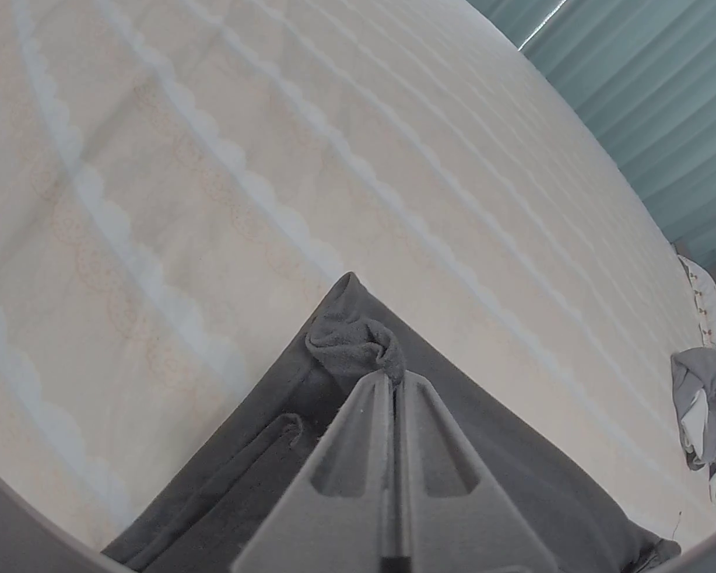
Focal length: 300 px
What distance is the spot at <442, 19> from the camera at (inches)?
19.1 inches
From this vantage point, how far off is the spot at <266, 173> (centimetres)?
17.6 centimetres
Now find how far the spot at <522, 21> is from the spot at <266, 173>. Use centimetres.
151.4 centimetres
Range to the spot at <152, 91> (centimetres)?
15.1 centimetres
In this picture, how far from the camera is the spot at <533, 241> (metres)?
0.292 metres
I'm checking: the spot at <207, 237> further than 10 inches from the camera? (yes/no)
no
